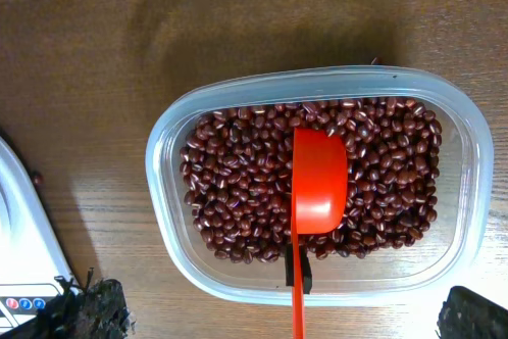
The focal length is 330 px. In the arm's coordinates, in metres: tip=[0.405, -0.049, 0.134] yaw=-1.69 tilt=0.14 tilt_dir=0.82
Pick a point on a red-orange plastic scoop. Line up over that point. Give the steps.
Red-orange plastic scoop: pixel (318, 193)
Where the gripper would land: (305, 197)
Gap right in the picture ≈ 0.007 m
Gap up in the picture ≈ 0.002 m
Picture right, in the arm's axes = (cos(yaw), sin(yaw)) = (cos(-1.69), sin(-1.69)) = (-0.119, -0.993)
Picture up, in the arm's axes = (-sin(yaw), cos(yaw)) = (0.993, -0.119)
Move = gap right × picture right + gap up × picture up = 0.007 × (-0.119, -0.993) + 0.002 × (0.993, -0.119) = (0.001, -0.007) m
Goal = tip + move = (0.405, -0.049) + (0.001, -0.007) = (0.406, -0.056) m
Length of the move = √(0.001² + (-0.007)²) = 0.007 m
Lined up before the move (within 0.02 m)? 0.007 < 0.02, so yes
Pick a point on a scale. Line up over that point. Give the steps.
Scale: pixel (15, 261)
Where the gripper would land: (305, 197)
Gap right in the picture ≈ -0.237 m
Gap up in the picture ≈ -0.091 m
Picture right, in the arm's axes = (cos(yaw), sin(yaw)) = (cos(-1.69), sin(-1.69)) = (-0.119, -0.993)
Picture up, in the arm's axes = (-sin(yaw), cos(yaw)) = (0.993, -0.119)
Move = gap right × picture right + gap up × picture up = -0.237 × (-0.119, -0.993) + (-0.091) × (0.993, -0.119) = (-0.062, 0.246) m
Goal = tip + move = (0.405, -0.049) + (-0.062, 0.246) = (0.343, 0.197) m
Length of the move = √((-0.062)² + 0.246²) = 0.254 m
Lined up before the move (within 0.02 m)? 0.254 ≥ 0.02, so no
